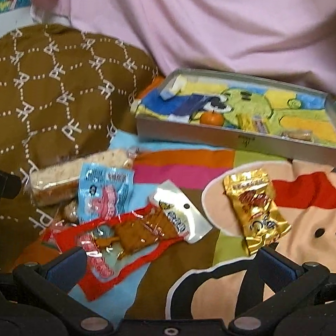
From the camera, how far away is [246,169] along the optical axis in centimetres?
33.5

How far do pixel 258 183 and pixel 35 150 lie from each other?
0.957ft

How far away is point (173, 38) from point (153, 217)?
42.9cm

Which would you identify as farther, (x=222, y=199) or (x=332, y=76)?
(x=332, y=76)

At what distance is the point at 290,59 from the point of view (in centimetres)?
50.6

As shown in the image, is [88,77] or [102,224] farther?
[88,77]

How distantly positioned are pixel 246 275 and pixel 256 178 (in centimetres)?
13.1

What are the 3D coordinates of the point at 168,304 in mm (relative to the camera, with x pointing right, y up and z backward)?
(0, -116, -202)

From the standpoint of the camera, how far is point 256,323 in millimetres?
53

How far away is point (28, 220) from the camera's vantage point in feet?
0.85

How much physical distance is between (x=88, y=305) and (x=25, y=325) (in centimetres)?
17.7

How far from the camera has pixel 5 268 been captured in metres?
0.20

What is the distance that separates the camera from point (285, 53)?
0.51 meters

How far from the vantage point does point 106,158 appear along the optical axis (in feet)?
1.00

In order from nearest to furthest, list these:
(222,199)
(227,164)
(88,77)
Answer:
(222,199)
(227,164)
(88,77)

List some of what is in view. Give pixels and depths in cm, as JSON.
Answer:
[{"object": "gold packet", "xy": [256, 211], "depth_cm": 29.3}, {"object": "tray", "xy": [238, 144], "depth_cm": 35.6}, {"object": "red packet", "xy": [120, 242], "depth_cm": 26.2}, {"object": "pink sheet", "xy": [221, 15], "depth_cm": 50.8}]

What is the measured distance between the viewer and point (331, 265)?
21.7 cm

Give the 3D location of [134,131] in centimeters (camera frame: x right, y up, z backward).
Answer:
(-5.7, 6.3, -44.0)
